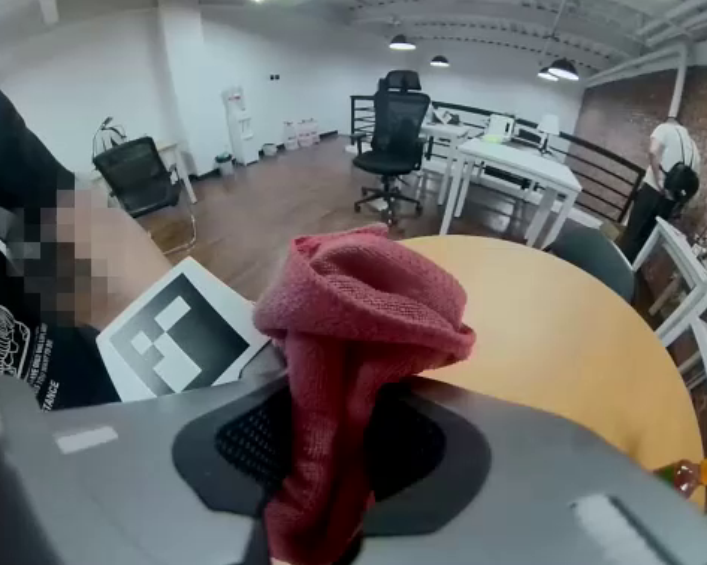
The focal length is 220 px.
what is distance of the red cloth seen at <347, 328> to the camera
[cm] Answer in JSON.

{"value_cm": 7.0}

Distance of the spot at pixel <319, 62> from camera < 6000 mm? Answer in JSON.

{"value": true}

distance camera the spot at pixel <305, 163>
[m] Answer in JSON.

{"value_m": 3.293}

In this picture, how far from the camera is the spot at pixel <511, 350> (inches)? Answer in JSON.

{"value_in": 13.1}

